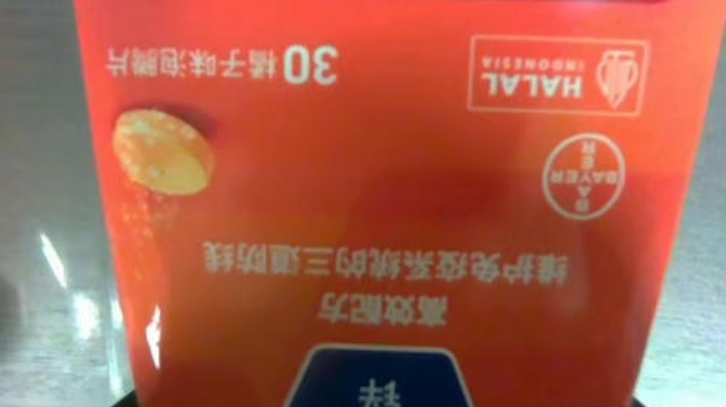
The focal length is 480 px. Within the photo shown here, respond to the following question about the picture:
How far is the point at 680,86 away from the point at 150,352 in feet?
0.229

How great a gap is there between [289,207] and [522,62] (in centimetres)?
3.0

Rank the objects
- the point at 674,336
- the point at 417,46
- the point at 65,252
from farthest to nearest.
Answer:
the point at 65,252, the point at 674,336, the point at 417,46

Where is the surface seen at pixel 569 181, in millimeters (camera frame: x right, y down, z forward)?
(23, -3, 54)

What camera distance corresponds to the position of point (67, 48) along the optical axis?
0.160 m

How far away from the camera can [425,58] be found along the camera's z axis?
0.052 m

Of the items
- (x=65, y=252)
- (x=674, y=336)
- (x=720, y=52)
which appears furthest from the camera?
(x=65, y=252)

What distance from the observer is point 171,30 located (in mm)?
52

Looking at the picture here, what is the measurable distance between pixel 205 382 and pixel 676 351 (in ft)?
0.517

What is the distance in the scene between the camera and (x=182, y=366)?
0.061 metres

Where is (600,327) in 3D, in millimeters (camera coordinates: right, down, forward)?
(28, 15, 58)

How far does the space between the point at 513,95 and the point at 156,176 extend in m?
0.042

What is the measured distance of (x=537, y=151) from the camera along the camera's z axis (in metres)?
0.054

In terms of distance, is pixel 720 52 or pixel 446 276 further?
pixel 720 52

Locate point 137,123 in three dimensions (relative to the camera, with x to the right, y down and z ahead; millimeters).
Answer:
(-26, -9, 54)

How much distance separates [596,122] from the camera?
5.3 cm

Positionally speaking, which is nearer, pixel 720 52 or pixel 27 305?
pixel 720 52

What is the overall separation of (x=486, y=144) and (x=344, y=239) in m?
0.019

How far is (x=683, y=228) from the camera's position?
14.7cm

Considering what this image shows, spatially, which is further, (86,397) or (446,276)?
(86,397)

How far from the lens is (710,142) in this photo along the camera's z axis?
0.140 meters

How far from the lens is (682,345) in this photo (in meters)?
0.157
